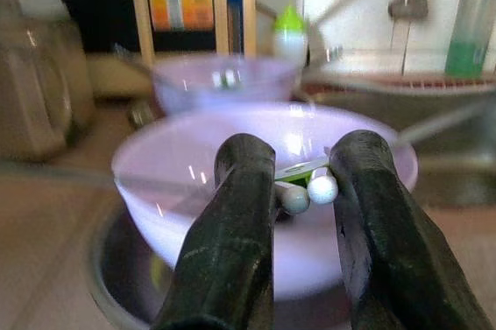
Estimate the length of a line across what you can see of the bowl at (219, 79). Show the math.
Real span ≈ 14.3 cm
Edge pixels: (154, 87), (296, 70)
Apparent span = √((296 − 154)² + (87 − 70)²) = 143 px
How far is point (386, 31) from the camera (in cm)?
61.3
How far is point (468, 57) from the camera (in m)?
0.600
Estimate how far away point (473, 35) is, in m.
0.587
